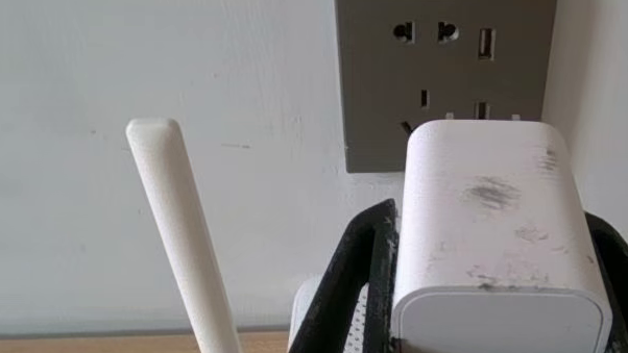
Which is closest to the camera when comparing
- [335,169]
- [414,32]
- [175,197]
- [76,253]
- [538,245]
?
[538,245]

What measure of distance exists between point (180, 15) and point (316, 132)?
0.071 metres

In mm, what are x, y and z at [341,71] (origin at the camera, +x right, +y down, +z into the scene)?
(12, -42, 279)

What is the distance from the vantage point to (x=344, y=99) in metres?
0.286

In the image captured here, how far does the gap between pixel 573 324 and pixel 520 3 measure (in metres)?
0.199

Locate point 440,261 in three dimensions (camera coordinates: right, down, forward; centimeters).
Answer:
(1.7, 1.2, 9.1)

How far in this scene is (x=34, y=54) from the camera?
0.297 metres

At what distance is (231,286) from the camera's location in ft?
1.176

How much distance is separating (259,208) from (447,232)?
0.782 feet

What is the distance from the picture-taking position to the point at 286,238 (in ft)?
1.107

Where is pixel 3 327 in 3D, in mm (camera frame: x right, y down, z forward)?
(-168, 84, 390)

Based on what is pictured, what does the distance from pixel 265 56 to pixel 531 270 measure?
0.214m

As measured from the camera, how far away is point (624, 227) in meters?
0.314

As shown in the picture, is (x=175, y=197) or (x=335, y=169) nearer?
(x=175, y=197)

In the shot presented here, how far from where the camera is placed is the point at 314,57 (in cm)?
28.5

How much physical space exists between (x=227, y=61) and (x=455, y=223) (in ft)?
0.679

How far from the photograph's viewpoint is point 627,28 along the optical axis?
26.5cm

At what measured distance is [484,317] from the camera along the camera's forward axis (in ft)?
0.285

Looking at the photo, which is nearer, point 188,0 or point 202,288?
point 202,288

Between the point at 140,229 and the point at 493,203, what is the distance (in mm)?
267

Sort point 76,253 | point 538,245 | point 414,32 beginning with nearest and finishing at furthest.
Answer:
1. point 538,245
2. point 414,32
3. point 76,253

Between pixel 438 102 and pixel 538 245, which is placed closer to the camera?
pixel 538 245

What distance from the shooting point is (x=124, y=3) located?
281 millimetres
